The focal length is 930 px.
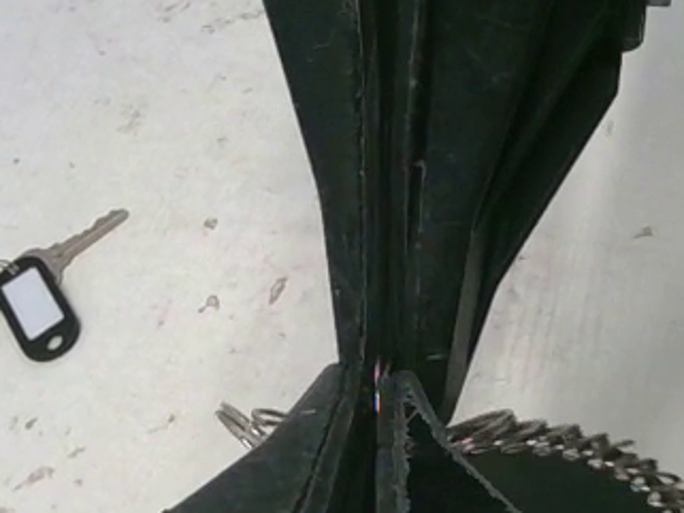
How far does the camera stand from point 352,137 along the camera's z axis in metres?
0.139

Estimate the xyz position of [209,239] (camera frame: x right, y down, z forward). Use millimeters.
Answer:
(-48, -6, 344)

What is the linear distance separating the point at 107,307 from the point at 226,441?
0.077 meters

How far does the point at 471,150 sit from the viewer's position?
133 mm

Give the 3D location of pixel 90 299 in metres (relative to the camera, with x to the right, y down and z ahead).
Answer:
(-0.090, 0.016, 0.340)

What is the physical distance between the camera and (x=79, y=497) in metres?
0.290

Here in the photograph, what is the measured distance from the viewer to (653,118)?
12.94 inches

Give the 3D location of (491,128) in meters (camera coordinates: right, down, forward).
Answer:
(0.021, -0.018, 0.131)

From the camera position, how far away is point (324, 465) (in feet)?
0.327

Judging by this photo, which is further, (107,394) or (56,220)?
(56,220)

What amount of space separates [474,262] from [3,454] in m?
0.219

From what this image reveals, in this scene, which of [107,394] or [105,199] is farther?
[105,199]

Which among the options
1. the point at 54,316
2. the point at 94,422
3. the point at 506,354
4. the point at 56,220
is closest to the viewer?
the point at 506,354

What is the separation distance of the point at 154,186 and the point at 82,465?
11.9cm

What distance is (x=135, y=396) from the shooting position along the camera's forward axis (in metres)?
0.308

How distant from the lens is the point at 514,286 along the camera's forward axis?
0.981 ft

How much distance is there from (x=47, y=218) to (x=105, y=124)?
52mm

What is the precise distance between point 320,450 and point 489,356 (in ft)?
0.618

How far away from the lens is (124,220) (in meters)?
0.361

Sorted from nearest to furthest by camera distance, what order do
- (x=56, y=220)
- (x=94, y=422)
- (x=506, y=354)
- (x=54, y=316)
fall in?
(x=506, y=354) < (x=94, y=422) < (x=54, y=316) < (x=56, y=220)

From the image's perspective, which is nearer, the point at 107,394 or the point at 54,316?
the point at 107,394

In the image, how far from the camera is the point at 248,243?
0.338 meters

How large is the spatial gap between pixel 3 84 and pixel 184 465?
231 millimetres
